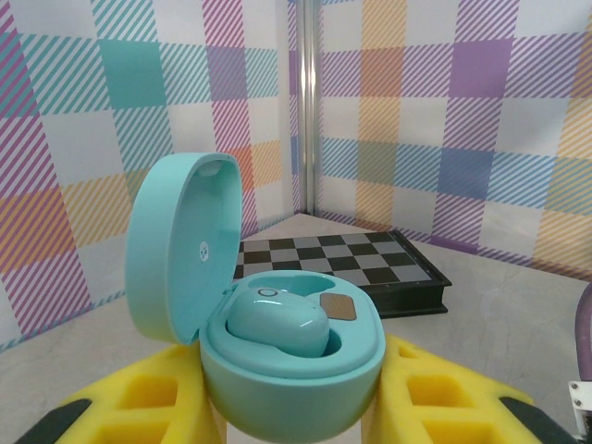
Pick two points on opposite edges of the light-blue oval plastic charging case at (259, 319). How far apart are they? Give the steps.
Real size ≈ 5.7 cm
Endpoints: (137, 194), (357, 419)
Apparent size = √((357 - 137)² + (419 - 194)²) = 315 px
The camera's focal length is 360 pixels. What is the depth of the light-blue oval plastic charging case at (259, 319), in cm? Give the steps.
Distance = focal length × real size / apparent size = 360 × 5.7 / 315 = 6.5 cm
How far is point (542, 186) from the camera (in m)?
0.591
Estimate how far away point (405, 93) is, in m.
0.687
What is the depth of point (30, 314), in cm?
46.2
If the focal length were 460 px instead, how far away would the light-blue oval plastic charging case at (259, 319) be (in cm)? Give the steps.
Distance = focal length × real size / apparent size = 460 × 5.7 / 315 = 8.3 cm
